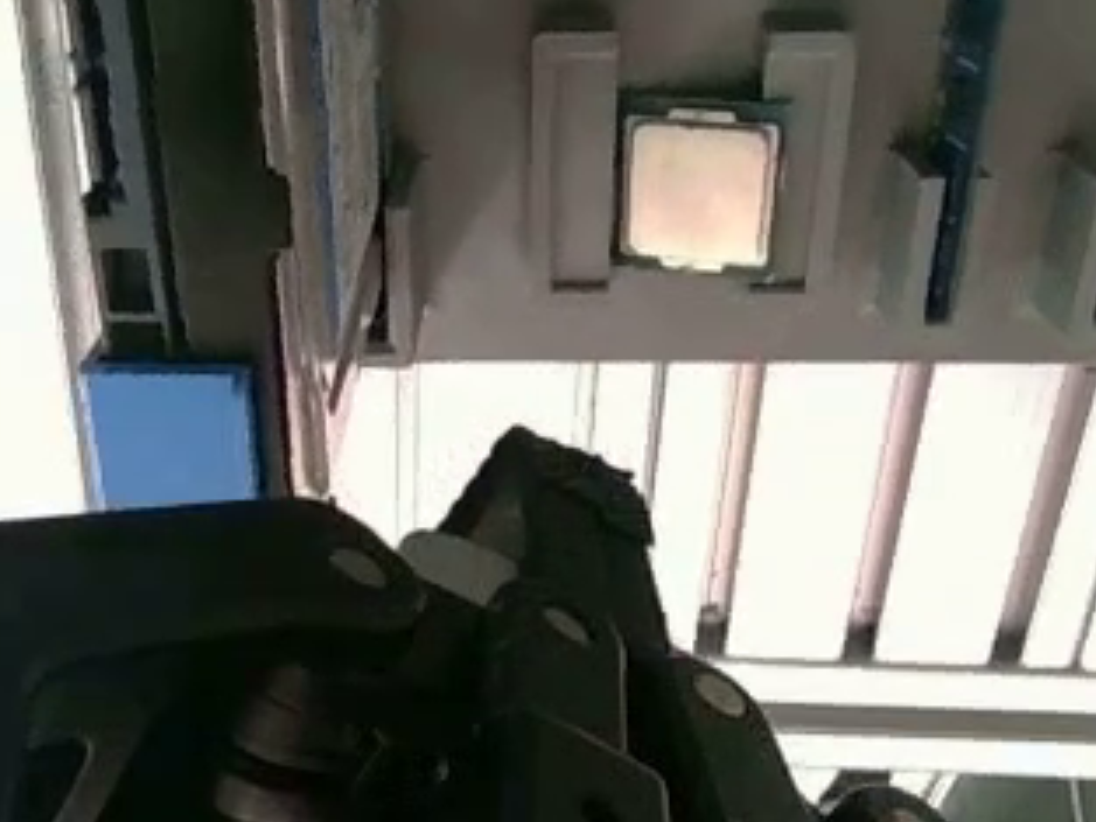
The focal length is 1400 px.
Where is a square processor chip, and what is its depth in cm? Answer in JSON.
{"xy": [698, 187], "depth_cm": 29.1}
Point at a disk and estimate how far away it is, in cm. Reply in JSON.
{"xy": [176, 194], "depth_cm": 15.7}
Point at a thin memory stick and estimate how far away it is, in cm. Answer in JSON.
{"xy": [975, 19], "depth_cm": 26.7}
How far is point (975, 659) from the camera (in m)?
0.374
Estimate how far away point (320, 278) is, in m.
0.186
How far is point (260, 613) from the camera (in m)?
0.101
